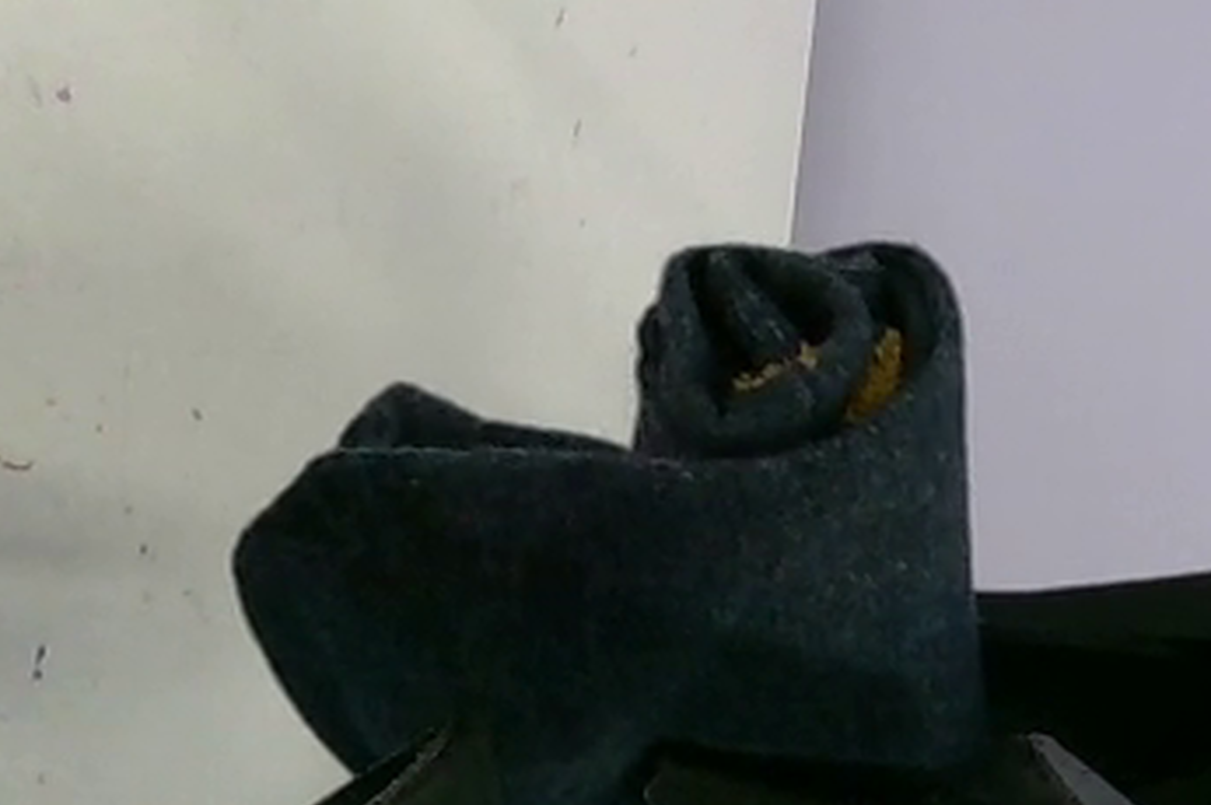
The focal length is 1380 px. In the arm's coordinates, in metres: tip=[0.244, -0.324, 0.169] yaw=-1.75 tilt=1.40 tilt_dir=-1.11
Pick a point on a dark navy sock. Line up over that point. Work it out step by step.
Dark navy sock: pixel (743, 582)
Spot straight below the gripper: (742, 756)
Error right in the image ≈ -0.004 m
Error up in the image ≈ 0.021 m
Image right, in the arm's axes = (cos(yaw), sin(yaw)) = (cos(-1.75), sin(-1.75)) = (-0.178, -0.984)
Image up, in the arm's axes = (-sin(yaw), cos(yaw)) = (0.984, -0.178)
Move = error right × image right + error up × image up = -0.004 × (-0.178, -0.984) + 0.021 × (0.984, -0.178) = (0.021, 0.000) m
Target = tip + move = (0.244, -0.324) + (0.021, 0.000) = (0.265, -0.324) m
Length of the move = √(0.021² + 0.000²) = 0.021 m
Already lined up (within 0.02 m)? 0.021 ≥ 0.02, so no
